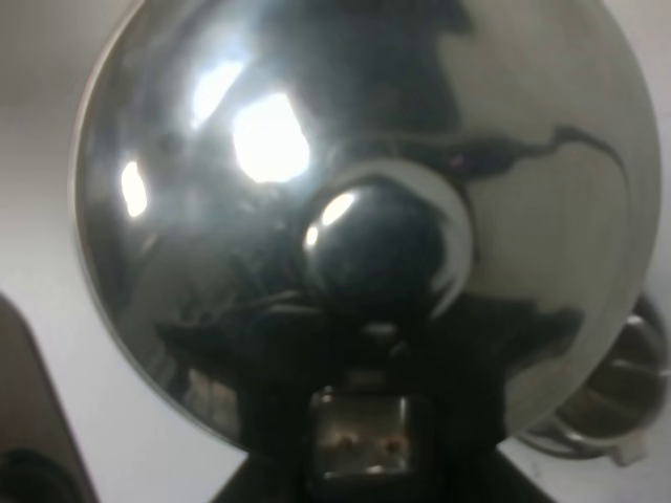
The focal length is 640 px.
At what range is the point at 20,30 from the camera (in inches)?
11.67

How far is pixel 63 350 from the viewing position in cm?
29.8

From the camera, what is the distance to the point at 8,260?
0.970 ft

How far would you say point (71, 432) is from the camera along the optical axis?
0.30m

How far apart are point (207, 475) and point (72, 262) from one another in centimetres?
11.7

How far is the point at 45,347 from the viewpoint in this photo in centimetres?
29.7

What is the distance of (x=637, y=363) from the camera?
1.026ft

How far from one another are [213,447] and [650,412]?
0.21 meters

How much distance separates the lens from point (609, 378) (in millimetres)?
308

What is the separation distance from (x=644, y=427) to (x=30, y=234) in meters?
0.31

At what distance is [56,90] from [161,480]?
0.19 metres

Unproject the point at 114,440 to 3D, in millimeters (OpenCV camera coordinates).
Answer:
(-104, 87, 299)

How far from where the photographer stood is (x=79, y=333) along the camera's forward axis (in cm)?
29.9

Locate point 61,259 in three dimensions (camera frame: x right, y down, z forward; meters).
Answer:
(-0.128, 0.003, 0.298)

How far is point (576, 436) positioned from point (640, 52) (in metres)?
0.20

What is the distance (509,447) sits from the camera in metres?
0.31

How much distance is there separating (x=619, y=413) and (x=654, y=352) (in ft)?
0.12

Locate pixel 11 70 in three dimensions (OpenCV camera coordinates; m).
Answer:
(-0.150, -0.084, 0.296)
